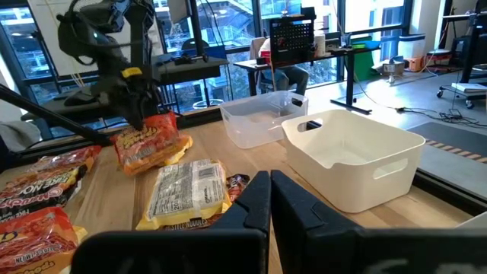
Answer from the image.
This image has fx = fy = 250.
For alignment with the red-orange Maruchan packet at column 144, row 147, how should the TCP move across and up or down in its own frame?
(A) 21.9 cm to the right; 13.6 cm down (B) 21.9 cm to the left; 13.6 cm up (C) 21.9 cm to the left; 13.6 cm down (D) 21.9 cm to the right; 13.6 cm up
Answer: (C)
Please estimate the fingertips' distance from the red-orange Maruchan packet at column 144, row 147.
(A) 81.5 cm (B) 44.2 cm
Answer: (B)
